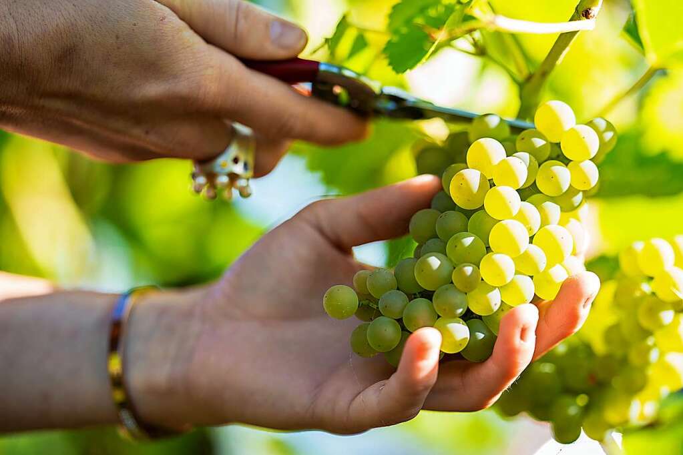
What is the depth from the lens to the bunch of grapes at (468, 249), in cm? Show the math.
Edges: (606, 120), (390, 363)
Real size parallel to the image plane ≈ 11.9 cm
Size in pixels = sqrt((606 - 390)^2 + (363 - 120)^2) = 325 px
Focal length ≈ 1930 px
Depth = focal length * real size / size in pixels = 1930 * 11.9 / 325 = 70.7 cm
